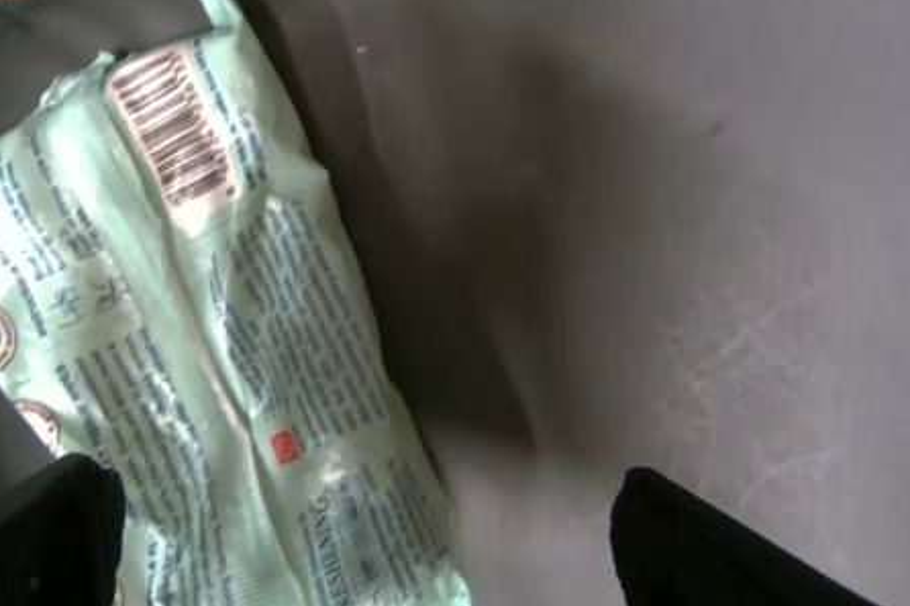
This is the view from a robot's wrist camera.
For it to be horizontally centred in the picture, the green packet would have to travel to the right.
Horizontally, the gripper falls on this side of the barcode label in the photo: right
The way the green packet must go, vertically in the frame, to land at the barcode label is up.
